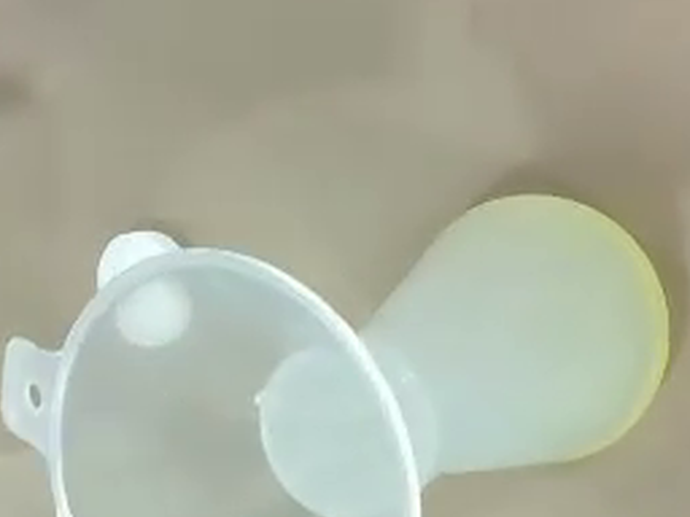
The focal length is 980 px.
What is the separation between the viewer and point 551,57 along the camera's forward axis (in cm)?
37.0

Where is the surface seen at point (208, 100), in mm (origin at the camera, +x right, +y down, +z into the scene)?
(-63, -75, 452)

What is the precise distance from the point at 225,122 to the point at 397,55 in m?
0.092

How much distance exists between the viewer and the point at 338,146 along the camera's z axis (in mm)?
421

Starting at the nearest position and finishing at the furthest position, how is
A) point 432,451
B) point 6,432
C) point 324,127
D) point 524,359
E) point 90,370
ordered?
1. point 90,370
2. point 432,451
3. point 524,359
4. point 324,127
5. point 6,432

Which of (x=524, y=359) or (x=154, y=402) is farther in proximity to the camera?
(x=524, y=359)

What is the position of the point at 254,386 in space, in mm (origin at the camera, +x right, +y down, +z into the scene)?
(-23, 32, 244)

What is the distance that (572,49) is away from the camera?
0.367 metres

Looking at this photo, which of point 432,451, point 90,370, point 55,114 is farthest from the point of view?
point 55,114

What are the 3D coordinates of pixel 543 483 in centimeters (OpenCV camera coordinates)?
(8.2, 9.2, 39.1)

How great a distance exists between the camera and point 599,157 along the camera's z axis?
0.366 m

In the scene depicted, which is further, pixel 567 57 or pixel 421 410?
pixel 567 57

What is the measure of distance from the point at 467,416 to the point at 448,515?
180 mm

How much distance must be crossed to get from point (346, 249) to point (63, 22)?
0.661 feet

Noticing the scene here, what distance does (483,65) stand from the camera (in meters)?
0.385

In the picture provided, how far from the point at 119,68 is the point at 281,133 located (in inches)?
3.97

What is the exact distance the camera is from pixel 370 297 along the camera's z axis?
1.386 ft

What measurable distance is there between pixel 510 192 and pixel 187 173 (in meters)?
0.161

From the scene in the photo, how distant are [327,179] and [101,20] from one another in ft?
0.506

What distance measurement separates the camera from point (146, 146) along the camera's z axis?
0.472m

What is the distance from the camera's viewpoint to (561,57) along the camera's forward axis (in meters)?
0.369

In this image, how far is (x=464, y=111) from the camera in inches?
15.39

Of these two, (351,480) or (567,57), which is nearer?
(351,480)
